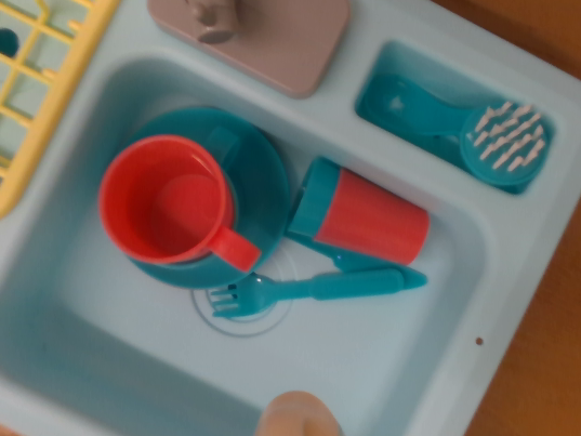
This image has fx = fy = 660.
Which is closest to the camera between point (504,277) and point (572,34)? Point (504,277)
Depth reading at point (213,124)? 35.6 centimetres
distance point (572,34) and point (42,171) 32.5 centimetres
Give the depth of point (102,94) relative to the camera. 31.9 centimetres
Estimate how far from the lens point (147,14) is. 31.3 centimetres
Point (262,162): less than 80 centimetres from camera? Yes or no? Yes
If I drew a straight line from point (147,14) to point (102,94), how long would it be? 4.3 centimetres
